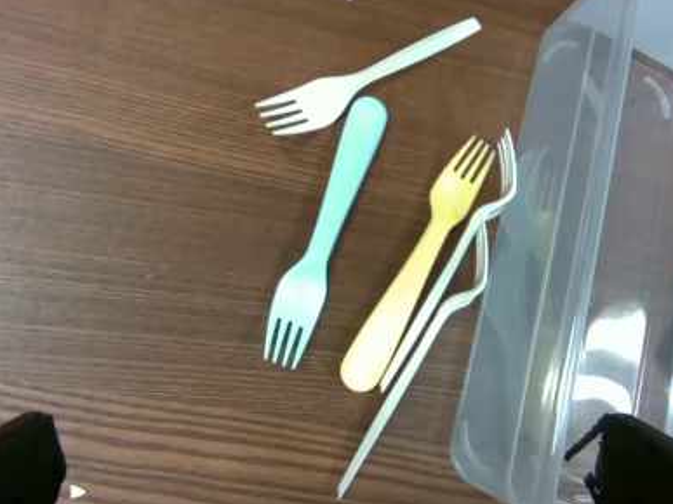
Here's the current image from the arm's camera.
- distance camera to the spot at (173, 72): 30.0 cm
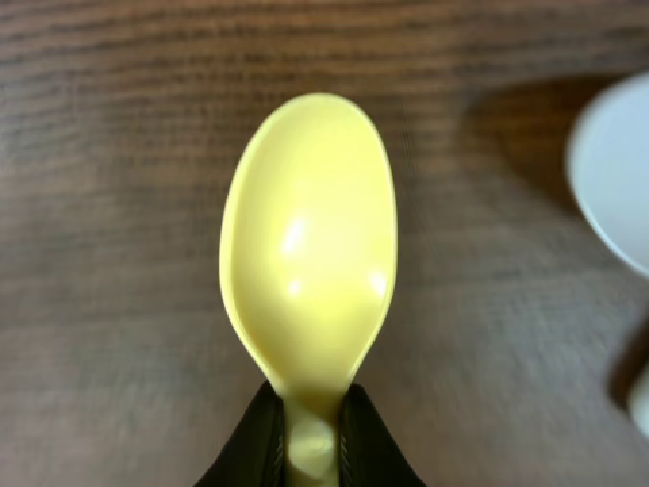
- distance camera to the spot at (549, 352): 10.1 cm
